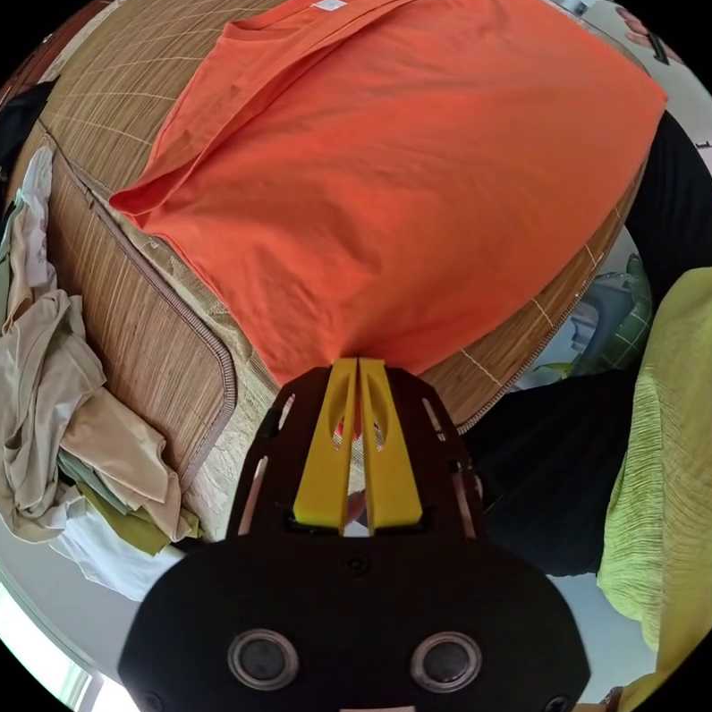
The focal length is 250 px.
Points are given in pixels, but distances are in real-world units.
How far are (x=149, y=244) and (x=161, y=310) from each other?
0.09 m

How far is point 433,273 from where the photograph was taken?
18.5 cm

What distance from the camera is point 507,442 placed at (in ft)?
0.88

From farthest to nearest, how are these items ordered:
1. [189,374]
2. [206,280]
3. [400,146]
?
[189,374] → [206,280] → [400,146]

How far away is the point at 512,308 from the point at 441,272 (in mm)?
65

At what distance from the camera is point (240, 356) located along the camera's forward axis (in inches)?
9.75

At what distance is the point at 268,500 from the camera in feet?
0.20

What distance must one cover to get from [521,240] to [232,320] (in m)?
0.28

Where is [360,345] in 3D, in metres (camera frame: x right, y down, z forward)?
(0.004, -0.009, 0.205)

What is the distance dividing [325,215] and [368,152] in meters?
0.07

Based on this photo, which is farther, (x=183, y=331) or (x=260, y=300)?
(x=183, y=331)

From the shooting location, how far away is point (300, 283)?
0.20 m

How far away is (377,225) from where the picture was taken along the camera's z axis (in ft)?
0.61

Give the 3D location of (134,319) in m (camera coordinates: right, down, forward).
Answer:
(-0.302, -0.053, 0.264)

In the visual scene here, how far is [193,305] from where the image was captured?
0.809 feet

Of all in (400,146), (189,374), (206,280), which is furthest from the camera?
(189,374)

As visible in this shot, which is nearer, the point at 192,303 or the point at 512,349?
the point at 512,349

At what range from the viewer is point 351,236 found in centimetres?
19.2

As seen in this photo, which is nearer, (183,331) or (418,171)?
(418,171)

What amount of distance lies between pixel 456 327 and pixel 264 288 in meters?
0.17

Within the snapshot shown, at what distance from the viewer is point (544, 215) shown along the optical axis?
0.16m

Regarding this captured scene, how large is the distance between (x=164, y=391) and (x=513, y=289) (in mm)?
416

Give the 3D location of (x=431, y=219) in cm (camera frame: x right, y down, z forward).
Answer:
(5.9, -10.8, 17.8)
